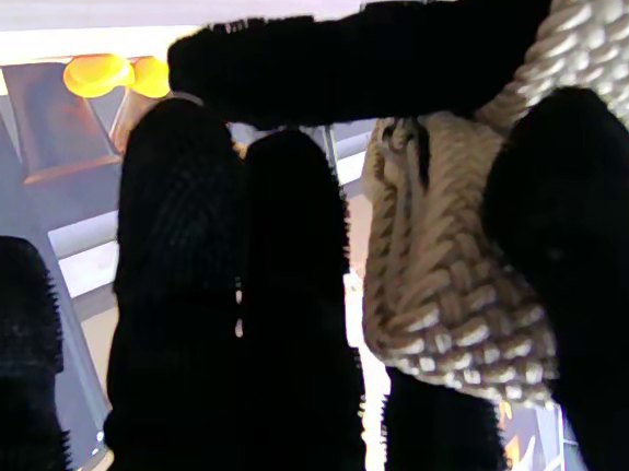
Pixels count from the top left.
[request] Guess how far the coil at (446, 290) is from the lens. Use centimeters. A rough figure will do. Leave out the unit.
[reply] 10
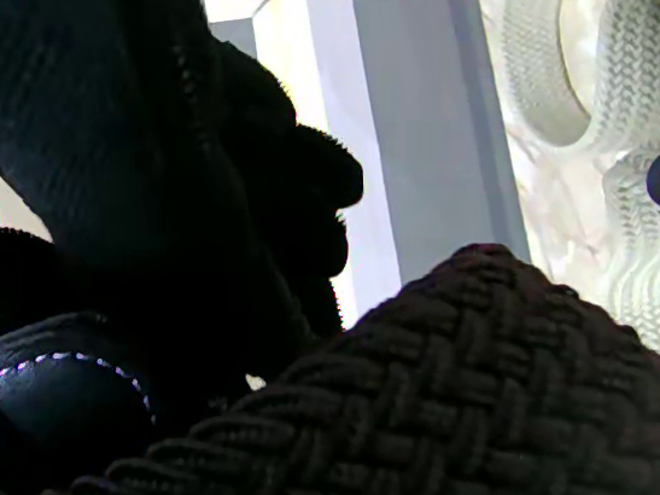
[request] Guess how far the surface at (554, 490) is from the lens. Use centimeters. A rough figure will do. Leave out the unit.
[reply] 8
